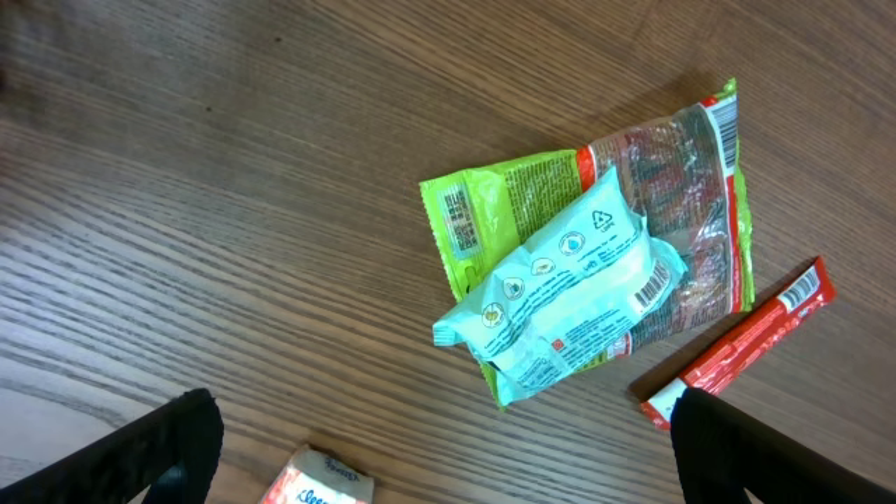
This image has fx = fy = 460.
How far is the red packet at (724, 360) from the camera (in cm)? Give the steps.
True size: about 15.2 cm
Opposite edges: (652, 420), (828, 276)
Apparent size = sqrt((828 - 652)^2 + (420 - 276)^2) = 227 px
Distance from the camera = focal length * true size / apparent size = 460 * 15.2 / 227 = 30.8 cm
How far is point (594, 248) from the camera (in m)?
0.218
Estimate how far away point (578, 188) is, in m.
0.236
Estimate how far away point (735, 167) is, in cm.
24.0
